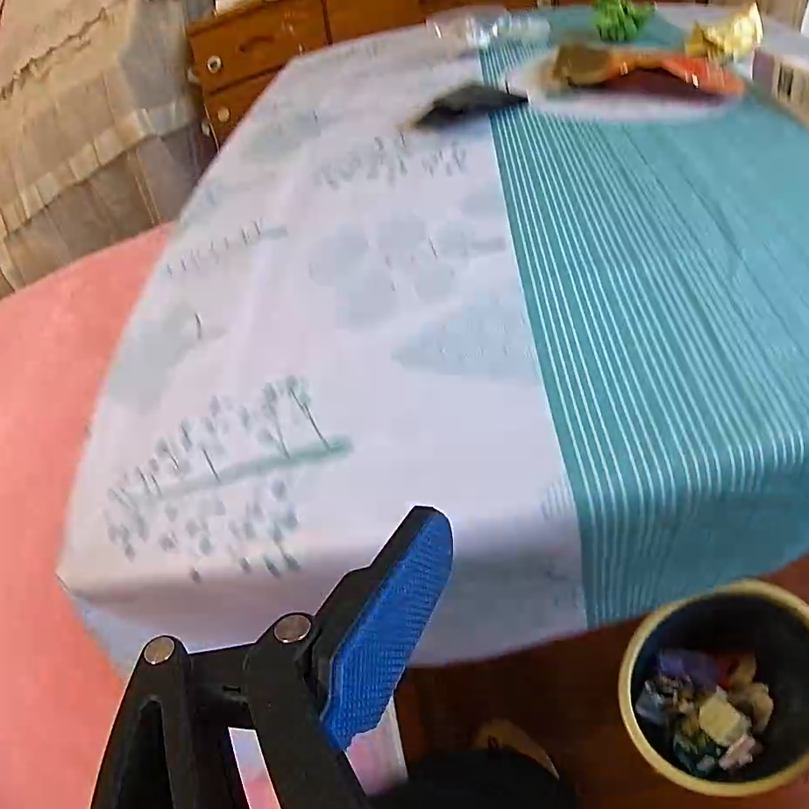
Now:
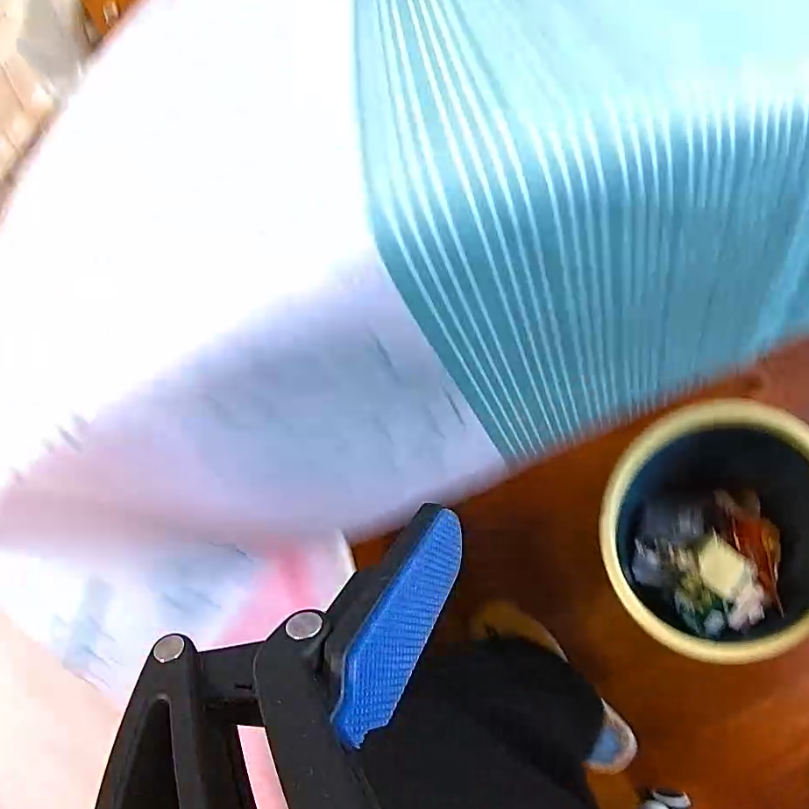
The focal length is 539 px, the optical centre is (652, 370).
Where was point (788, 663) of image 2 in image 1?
[768, 804]
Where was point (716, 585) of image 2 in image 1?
[712, 731]
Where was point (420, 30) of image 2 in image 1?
[583, 315]
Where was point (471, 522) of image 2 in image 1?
hidden
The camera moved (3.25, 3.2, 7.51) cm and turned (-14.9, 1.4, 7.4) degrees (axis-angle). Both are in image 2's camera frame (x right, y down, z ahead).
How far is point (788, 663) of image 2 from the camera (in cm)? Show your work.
In image 1: (768, 804)
Lens distortion: too large to triangulate
Depth ~ 64.3 cm
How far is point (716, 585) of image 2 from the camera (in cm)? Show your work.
In image 1: (712, 731)
Lens distortion: too large to triangulate
Depth ~ 52.2 cm
